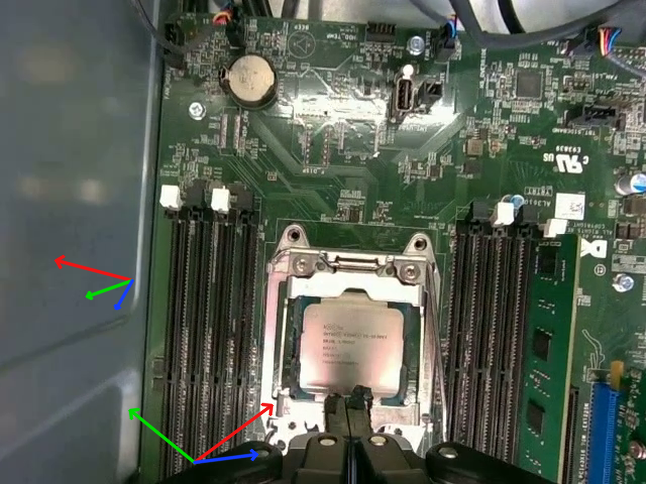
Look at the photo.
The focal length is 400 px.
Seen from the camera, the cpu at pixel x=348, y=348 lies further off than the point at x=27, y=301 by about 6 cm.
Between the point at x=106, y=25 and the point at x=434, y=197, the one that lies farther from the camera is the point at x=434, y=197.
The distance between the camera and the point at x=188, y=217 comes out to 17 cm.
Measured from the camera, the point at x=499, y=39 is 16 cm away.
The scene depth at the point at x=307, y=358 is 17 cm.
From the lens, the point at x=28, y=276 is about 11 cm away.
